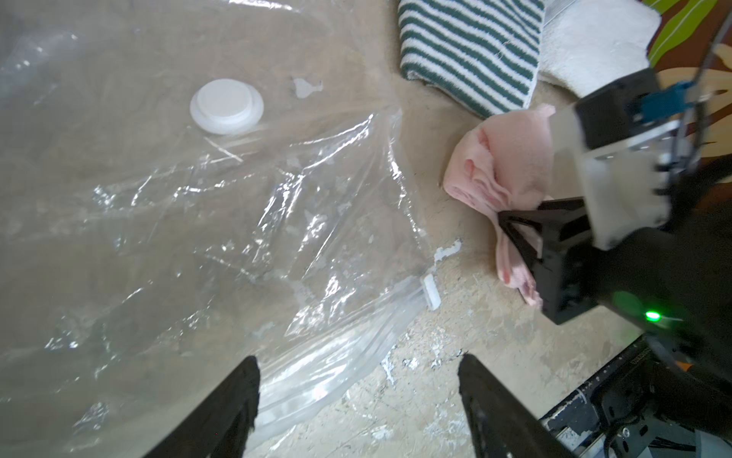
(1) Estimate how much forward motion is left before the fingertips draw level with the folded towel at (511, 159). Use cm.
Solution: roughly 18 cm
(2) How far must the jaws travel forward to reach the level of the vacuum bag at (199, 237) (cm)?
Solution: roughly 12 cm
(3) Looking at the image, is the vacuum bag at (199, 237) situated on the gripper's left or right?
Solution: left
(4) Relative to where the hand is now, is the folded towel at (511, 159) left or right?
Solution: right
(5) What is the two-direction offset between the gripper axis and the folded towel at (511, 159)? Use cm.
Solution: 14 cm to the right, 3 cm up
